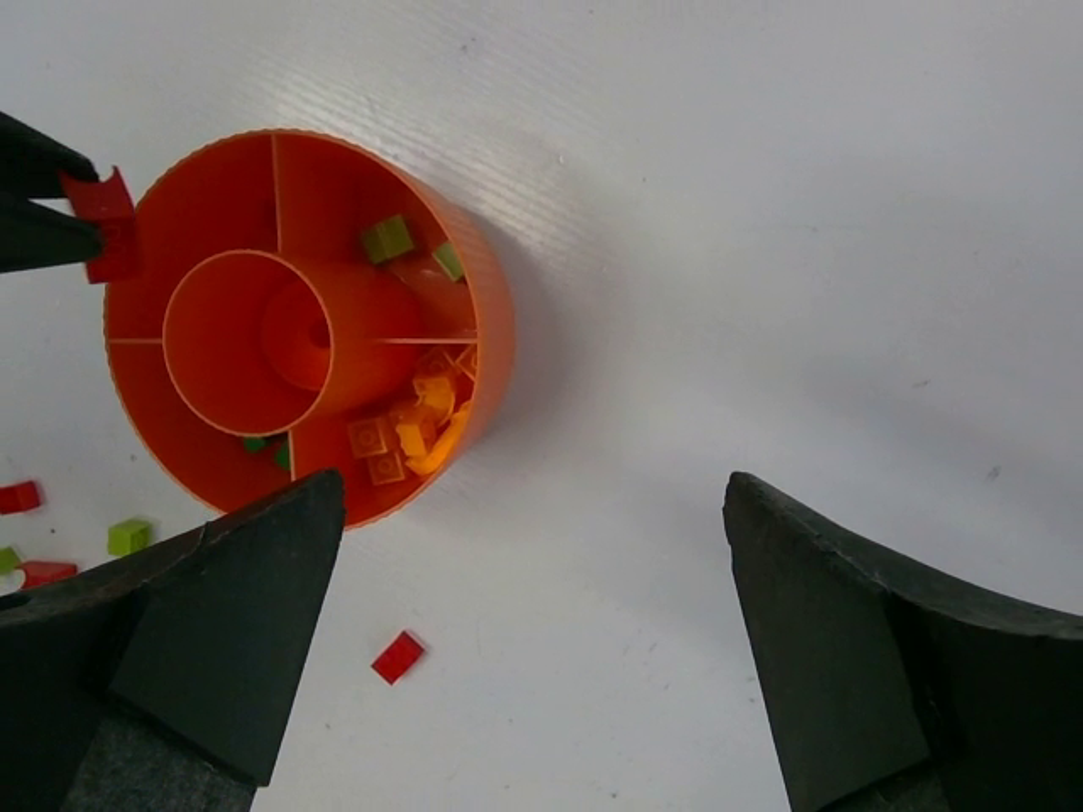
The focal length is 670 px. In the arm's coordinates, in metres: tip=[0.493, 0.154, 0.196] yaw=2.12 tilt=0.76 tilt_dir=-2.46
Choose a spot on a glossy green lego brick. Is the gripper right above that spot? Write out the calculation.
Glossy green lego brick: pixel (129, 537)
Where the gripper would land: (595, 395)
Gap right in the image ≈ -0.251 m
Gap up in the image ≈ -0.079 m
Image right, in the arm's axes = (cos(yaw), sin(yaw)) = (cos(2.12), sin(2.12)) = (-0.522, 0.853)
Image up, in the arm's axes = (-sin(yaw), cos(yaw)) = (-0.853, -0.522)
Move = gap right * image right + gap up * image up = -0.251 * (-0.522, 0.853) + (-0.079) * (-0.853, -0.522) = (0.198, -0.173) m
Goal = tip + move = (0.493, 0.154) + (0.198, -0.173) = (0.691, -0.019) m
Length of the move = sqrt(0.198^2 + (-0.173)^2) = 0.263 m
Lined up (within 0.02 m)? 0.263 >= 0.02, so no
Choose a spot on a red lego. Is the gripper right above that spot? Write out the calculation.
Red lego: pixel (403, 652)
Where the gripper would land: (595, 395)
Gap right in the image ≈ -0.101 m
Gap up in the image ≈ -0.139 m
Image right, in the arm's axes = (cos(yaw), sin(yaw)) = (cos(2.12), sin(2.12)) = (-0.522, 0.853)
Image up, in the arm's axes = (-sin(yaw), cos(yaw)) = (-0.853, -0.522)
Move = gap right * image right + gap up * image up = -0.101 * (-0.522, 0.853) + (-0.139) * (-0.853, -0.522) = (0.171, -0.014) m
Goal = tip + move = (0.493, 0.154) + (0.171, -0.014) = (0.664, 0.140) m
Length of the move = sqrt(0.171^2 + (-0.014)^2) = 0.172 m
Lined up (within 0.02 m)? 0.172 >= 0.02, so no
